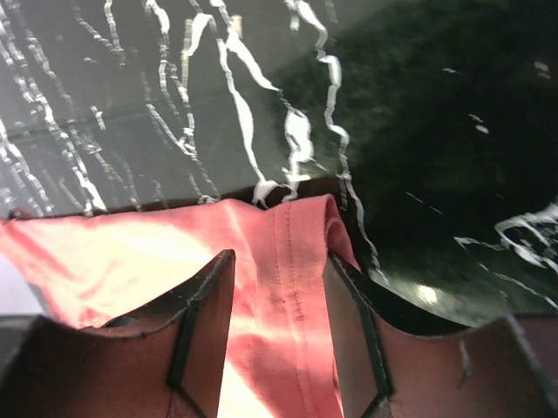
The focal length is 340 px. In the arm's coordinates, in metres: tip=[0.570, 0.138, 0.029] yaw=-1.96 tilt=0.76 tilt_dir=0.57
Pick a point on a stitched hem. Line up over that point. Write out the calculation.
Stitched hem: pixel (287, 262)
Spot straight below the gripper: (279, 256)
Offset right in the image ~ 0.003 m
Offset up in the image ~ -0.002 m
Image right, in the arm's axes = (cos(yaw), sin(yaw)) = (cos(-1.96), sin(-1.96)) = (-0.379, -0.925)
Image up, in the arm's axes = (-sin(yaw), cos(yaw)) = (0.925, -0.379)
Move = offset right * image right + offset up * image up = 0.003 * (-0.379, -0.925) + (-0.002) * (0.925, -0.379) = (-0.003, -0.002) m
Target = tip + move = (0.570, 0.138) + (-0.003, -0.002) = (0.567, 0.136) m
Length of the move = sqrt((-0.003)**2 + (-0.002)**2) = 0.004 m
Already lined up (within 0.02 m)? 0.004 < 0.02, so yes
